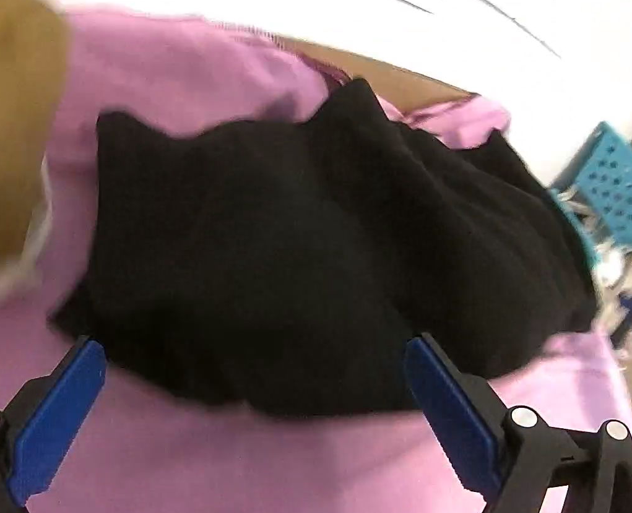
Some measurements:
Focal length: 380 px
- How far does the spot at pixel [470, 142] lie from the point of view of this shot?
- Roughly 51.4 cm
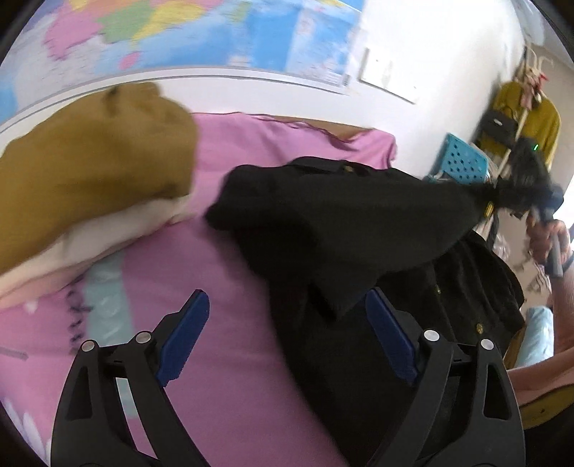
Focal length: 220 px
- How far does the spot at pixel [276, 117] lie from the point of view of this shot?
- Roughly 38.7 cm
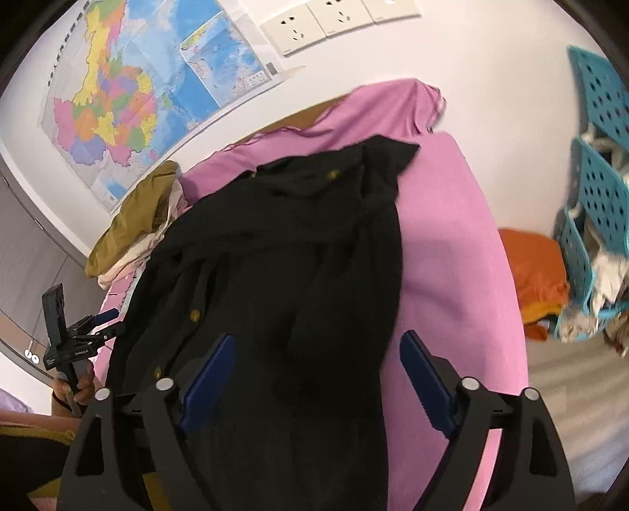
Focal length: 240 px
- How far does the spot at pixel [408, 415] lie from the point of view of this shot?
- Roughly 12.0 cm
